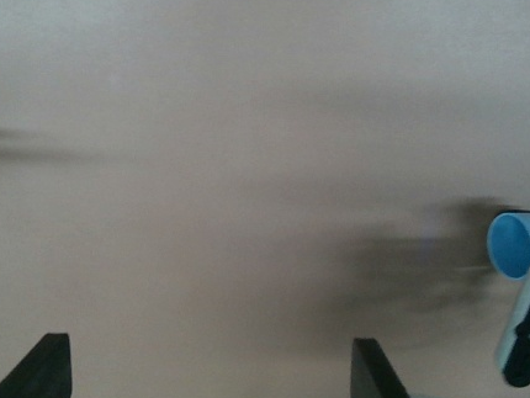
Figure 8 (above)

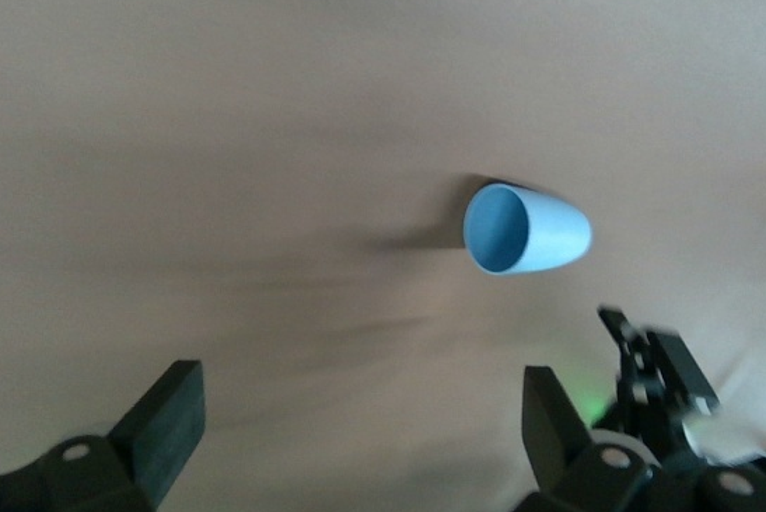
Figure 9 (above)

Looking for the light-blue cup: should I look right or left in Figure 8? right
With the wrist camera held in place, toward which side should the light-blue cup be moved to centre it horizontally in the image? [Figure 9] left
